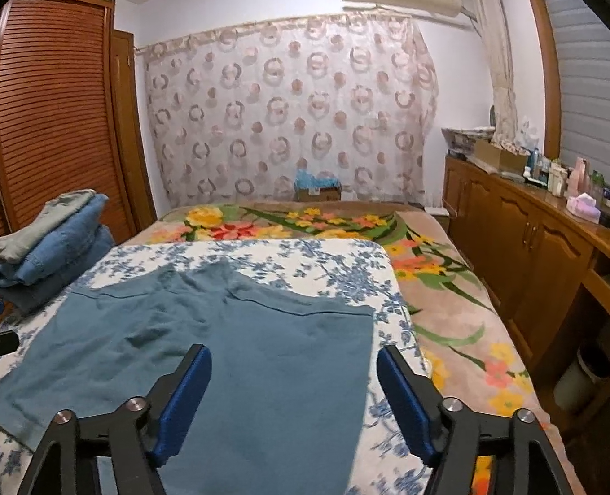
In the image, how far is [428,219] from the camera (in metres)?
1.367

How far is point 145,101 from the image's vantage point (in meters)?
2.057

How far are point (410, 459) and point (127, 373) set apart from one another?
9.11 inches

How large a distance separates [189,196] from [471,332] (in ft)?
8.138

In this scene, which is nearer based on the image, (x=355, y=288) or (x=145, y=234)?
(x=355, y=288)

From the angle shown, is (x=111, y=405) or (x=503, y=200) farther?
(x=503, y=200)

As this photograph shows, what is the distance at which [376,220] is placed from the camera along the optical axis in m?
1.346

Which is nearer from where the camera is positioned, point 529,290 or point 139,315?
point 139,315

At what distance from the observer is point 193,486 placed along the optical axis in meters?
0.110

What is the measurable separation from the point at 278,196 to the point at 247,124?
2.250 ft

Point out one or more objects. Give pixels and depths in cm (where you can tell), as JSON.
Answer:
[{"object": "patterned curtain", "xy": [287, 106], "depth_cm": 209.5}, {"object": "floral blanket", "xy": [431, 285], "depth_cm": 79.7}, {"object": "cluttered wooden sideboard", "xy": [543, 249]}, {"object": "slatted wooden wardrobe", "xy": [36, 128]}]

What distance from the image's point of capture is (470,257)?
181.8 centimetres

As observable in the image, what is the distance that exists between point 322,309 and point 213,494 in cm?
19.0

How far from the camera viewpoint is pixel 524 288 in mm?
1158

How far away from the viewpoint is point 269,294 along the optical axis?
11.40 inches

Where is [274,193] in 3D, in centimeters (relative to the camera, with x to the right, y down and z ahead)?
(-26.0, -46.7, 240.1)

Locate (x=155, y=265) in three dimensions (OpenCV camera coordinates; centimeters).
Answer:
(-22.2, 2.2, 37.6)

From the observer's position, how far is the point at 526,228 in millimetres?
1161
